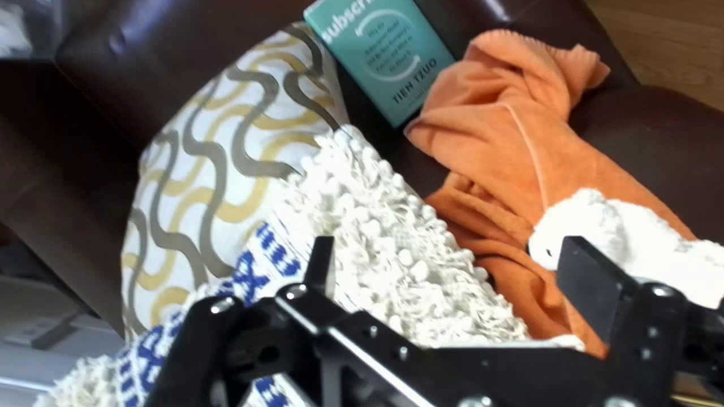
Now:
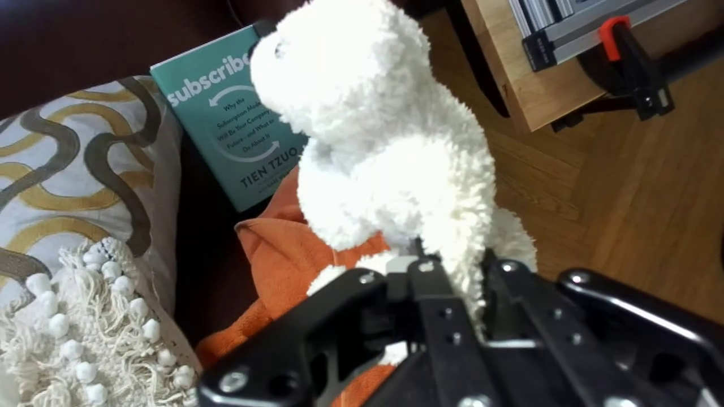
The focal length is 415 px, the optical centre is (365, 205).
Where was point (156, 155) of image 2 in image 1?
[327, 83]
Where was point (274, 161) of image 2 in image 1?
[418, 75]
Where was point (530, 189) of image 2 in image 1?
[671, 67]
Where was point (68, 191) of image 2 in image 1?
[285, 115]
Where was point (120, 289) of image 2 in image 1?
[370, 155]
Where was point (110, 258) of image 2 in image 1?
[351, 138]
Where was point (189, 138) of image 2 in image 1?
[343, 69]
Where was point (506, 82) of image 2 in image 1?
out of view
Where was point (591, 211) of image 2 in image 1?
out of view
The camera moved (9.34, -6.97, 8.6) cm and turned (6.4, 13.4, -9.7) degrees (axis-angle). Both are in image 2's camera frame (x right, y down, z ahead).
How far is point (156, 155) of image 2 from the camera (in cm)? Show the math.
In image 1: (327, 83)
Lens distortion: small
With the camera's turn undone = (327, 83) rotated by (-6.4, -13.4, 9.7) degrees = (246, 115)
Disparity in x = 246 - 156 = 90 px
Pixels from centre = 246 - 365 = -119 px
Depth = (focal length * move right - pixels from centre * move ahead) / disparity = (415 * 9.34 - (-119) * 8.6) / 90 = (3876.1 - (-1023.4)) / 90 = 4899.5 / 90 = 54.4 cm
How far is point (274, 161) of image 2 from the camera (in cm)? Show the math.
In image 1: (418, 75)
Lens distortion: small
With the camera's turn undone = (418, 75) rotated by (-6.4, -13.4, 9.7) degrees = (337, 127)
Disparity in x = 337 - 274 = 63 px
Pixels from centre = 337 - 365 = -28 px
Depth = (focal length * move right - pixels from centre * move ahead) / disparity = (415 * 9.34 - (-28) * 8.6) / 63 = (3876.1 - (-240.8)) / 63 = 4116.9 / 63 = 65.3 cm
